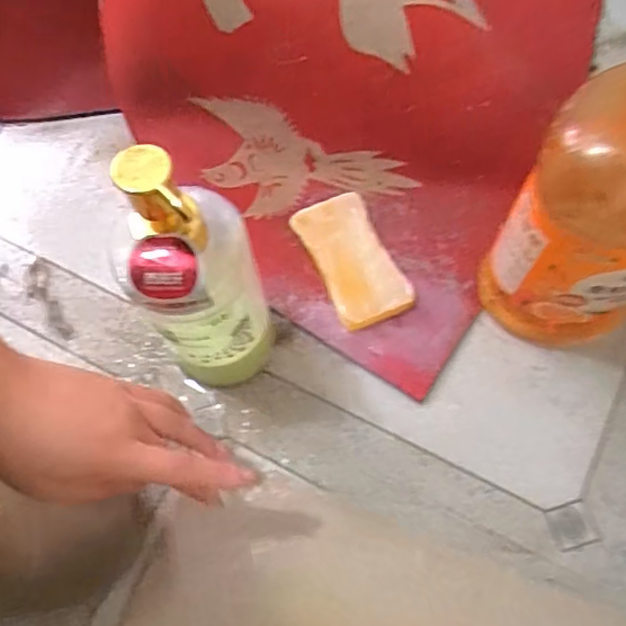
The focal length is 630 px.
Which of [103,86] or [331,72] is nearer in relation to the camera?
[331,72]

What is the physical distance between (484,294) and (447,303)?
28 mm

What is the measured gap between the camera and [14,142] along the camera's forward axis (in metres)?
0.549

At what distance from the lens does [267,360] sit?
455mm

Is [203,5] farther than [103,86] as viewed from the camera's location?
No

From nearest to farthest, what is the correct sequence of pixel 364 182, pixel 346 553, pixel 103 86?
pixel 346 553 < pixel 364 182 < pixel 103 86

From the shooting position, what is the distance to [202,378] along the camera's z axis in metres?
0.453

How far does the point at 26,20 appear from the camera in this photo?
548mm

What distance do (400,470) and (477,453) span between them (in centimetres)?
5.4

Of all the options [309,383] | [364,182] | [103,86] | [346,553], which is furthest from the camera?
[103,86]

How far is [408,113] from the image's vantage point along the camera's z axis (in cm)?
49.2

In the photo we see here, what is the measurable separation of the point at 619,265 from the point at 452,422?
0.157 metres

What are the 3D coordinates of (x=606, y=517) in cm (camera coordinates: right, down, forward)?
(19.0, 13.2, 40.5)

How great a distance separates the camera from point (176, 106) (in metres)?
0.526

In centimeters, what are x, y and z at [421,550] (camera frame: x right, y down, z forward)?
(7.0, 15.3, 40.4)

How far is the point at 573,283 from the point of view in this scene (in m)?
0.357

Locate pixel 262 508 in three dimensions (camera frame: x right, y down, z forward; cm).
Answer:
(-3.3, 12.9, 41.4)

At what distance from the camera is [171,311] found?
0.323 m

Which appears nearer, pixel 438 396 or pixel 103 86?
pixel 438 396

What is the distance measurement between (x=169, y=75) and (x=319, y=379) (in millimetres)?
282

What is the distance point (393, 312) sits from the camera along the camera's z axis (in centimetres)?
45.8

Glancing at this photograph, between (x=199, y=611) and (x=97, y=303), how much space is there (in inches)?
9.24

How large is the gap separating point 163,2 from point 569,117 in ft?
1.127
